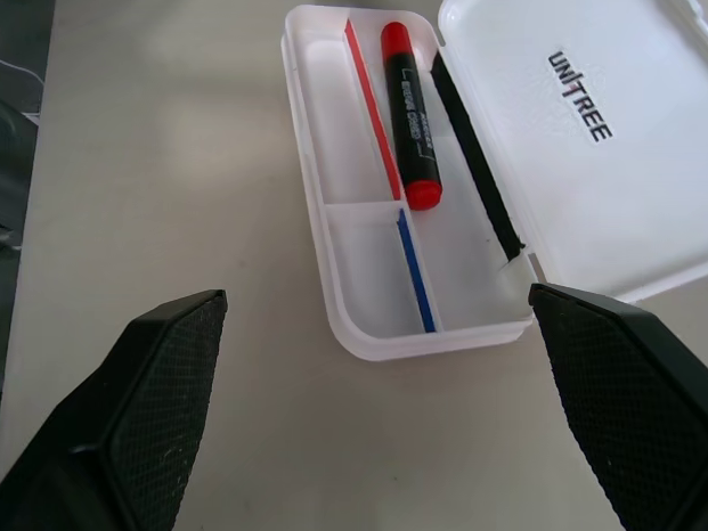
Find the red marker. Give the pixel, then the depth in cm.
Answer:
[411, 98], 22.2 cm

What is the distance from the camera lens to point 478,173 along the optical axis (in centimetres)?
22.0

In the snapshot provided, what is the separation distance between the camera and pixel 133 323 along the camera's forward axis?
73mm

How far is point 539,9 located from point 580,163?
3.35 inches

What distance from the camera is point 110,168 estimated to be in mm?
199

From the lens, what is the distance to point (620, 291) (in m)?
0.168

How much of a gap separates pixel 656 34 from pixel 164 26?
0.794ft

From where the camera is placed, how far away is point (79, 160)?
0.197 metres

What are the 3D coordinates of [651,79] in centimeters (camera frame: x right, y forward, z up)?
(11.7, 17.7, 7.3)

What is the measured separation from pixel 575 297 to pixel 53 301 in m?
0.175

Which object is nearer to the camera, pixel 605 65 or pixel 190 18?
pixel 605 65

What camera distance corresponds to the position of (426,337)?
0.169 metres

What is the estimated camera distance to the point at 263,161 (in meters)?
0.216

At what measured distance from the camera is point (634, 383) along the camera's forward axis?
68mm

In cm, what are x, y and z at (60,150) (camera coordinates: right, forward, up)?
(-13.2, 19.7, 5.2)

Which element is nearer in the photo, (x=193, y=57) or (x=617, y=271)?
(x=617, y=271)

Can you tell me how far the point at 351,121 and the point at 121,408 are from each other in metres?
0.209

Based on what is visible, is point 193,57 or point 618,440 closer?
point 618,440
